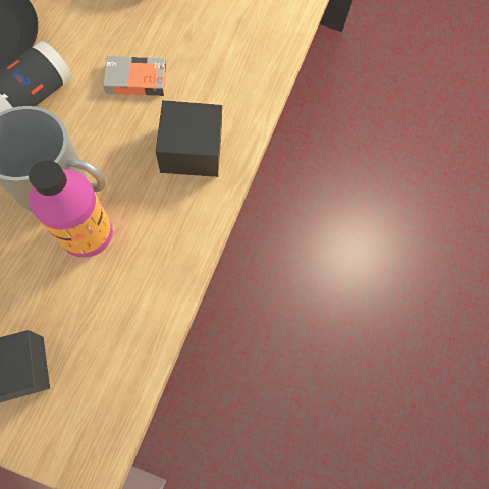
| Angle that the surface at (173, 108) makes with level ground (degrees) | 0° |
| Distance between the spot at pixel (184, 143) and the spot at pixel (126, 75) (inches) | 6.2 inches |
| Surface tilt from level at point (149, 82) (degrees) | 2° |
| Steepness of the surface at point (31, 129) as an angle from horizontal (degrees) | 89° |
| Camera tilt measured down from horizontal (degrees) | 69° |
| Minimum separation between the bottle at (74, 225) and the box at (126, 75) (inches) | 6.9 inches |
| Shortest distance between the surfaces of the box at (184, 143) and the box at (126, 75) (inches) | 1.9 inches |
